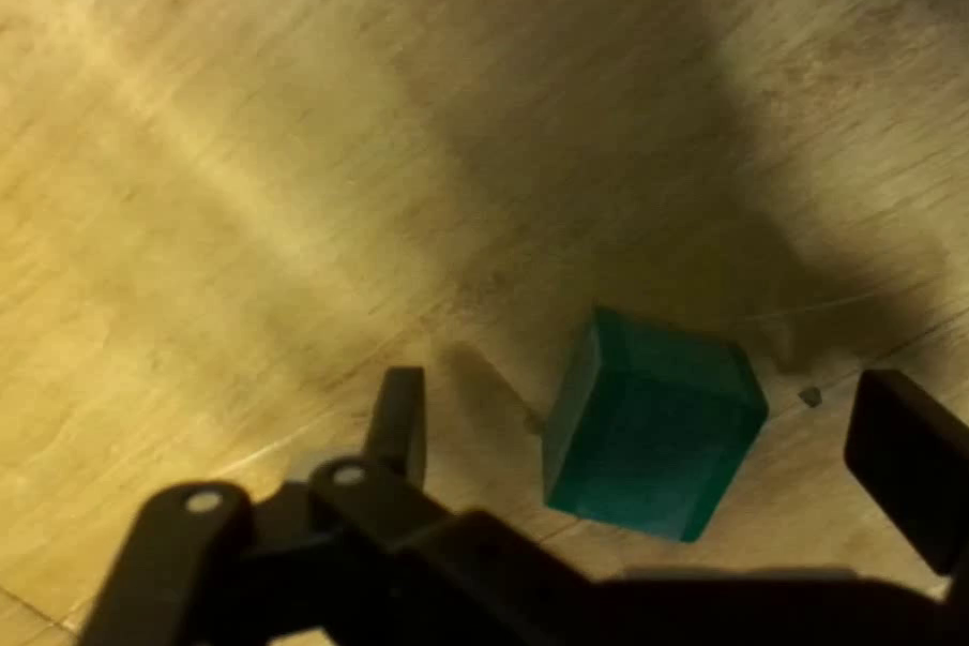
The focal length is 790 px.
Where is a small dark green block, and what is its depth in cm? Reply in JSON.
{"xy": [652, 444], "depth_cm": 15.9}
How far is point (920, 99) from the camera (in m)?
0.157
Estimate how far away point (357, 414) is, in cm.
19.9
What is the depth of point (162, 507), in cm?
10.3
